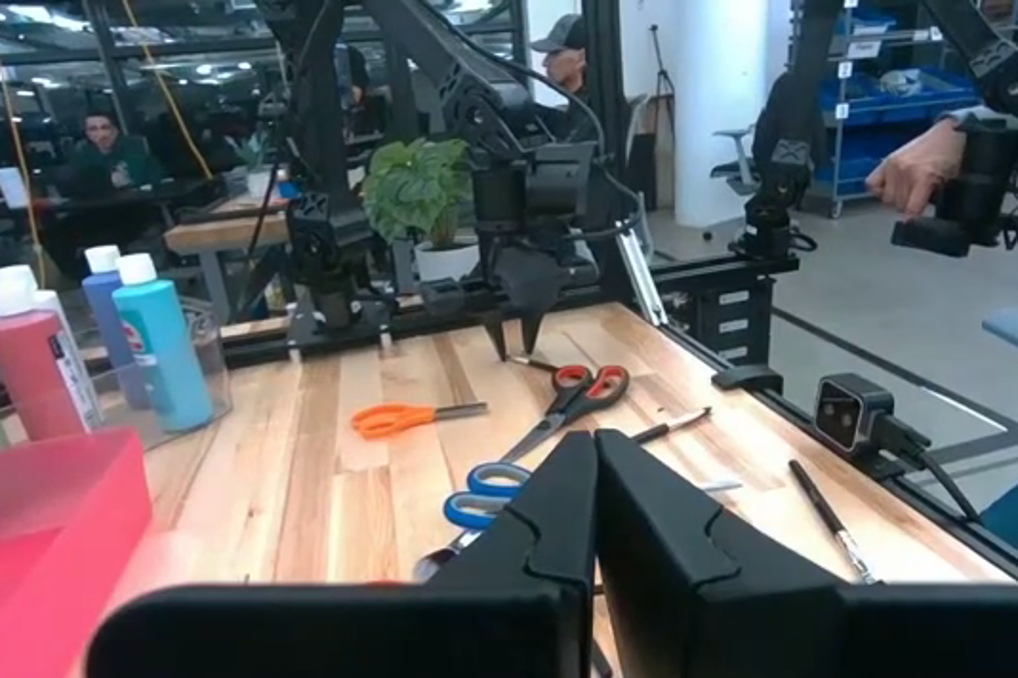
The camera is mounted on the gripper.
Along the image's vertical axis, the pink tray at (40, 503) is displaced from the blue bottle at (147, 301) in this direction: down.
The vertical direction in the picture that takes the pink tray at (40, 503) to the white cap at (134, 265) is up.
